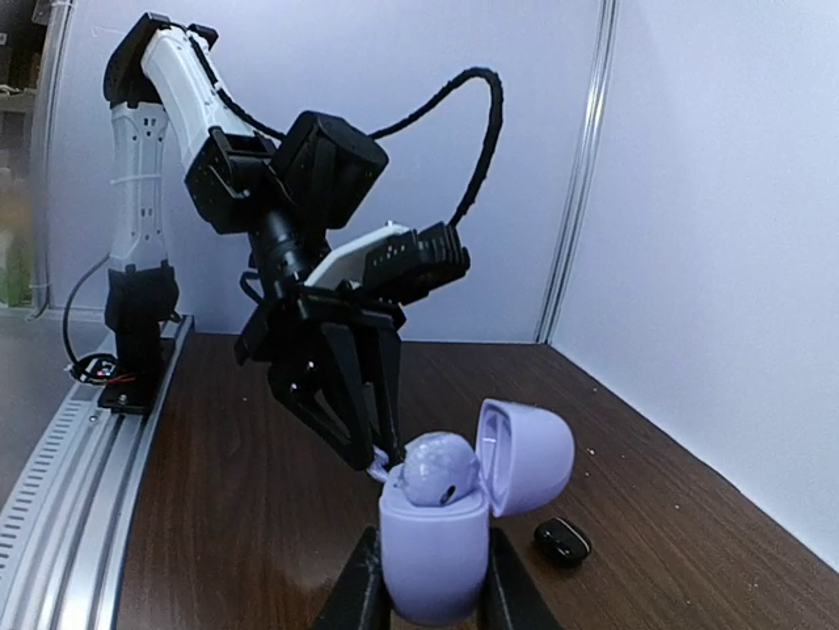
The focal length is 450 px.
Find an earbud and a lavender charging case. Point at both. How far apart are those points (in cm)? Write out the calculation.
Earbud: at (441, 469), depth ≈ 7.4 cm
Lavender charging case: at (435, 547), depth ≈ 6.8 cm
Offset across the image ≈ 1.2 cm
Depth offset = 7.4 − 6.8 = 0.6 cm
Straight-line distance = √(offset across the image² + depth offset²) = √(1.2² + 0.6²) = 1.3 cm
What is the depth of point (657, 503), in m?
0.444
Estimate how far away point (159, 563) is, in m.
0.263
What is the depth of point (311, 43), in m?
0.619
